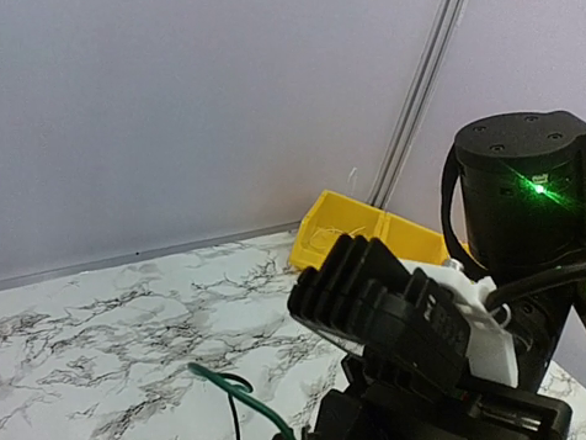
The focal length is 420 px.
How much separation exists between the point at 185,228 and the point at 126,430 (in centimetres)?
34.8

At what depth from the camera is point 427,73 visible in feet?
2.565

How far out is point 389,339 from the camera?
0.087 metres

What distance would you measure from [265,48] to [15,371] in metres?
0.519

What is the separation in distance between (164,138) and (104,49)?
0.499ft

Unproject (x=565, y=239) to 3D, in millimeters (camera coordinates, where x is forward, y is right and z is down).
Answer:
(154, 119, 8)

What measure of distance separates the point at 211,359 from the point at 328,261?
407mm

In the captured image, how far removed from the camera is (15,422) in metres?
0.315

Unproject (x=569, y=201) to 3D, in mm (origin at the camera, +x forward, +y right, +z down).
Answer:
(147, 115, -9)

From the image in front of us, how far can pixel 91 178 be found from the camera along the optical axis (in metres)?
0.495

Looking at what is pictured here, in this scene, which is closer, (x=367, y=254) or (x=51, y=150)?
(x=367, y=254)

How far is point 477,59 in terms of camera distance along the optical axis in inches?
28.00

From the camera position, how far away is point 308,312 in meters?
0.100

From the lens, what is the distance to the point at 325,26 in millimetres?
594

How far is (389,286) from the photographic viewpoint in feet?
0.312

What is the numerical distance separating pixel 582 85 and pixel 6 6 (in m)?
0.821

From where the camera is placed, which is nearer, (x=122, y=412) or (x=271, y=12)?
(x=122, y=412)

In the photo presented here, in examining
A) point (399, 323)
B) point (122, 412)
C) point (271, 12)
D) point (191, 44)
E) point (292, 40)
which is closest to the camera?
point (399, 323)

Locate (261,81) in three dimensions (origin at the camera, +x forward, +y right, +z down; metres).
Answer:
(0.583, -0.046, -0.201)

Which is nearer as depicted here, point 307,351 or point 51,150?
point 51,150

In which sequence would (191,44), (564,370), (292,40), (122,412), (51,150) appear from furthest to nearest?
(564,370), (292,40), (191,44), (51,150), (122,412)

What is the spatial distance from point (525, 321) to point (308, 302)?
0.397 ft

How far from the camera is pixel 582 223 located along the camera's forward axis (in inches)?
6.13
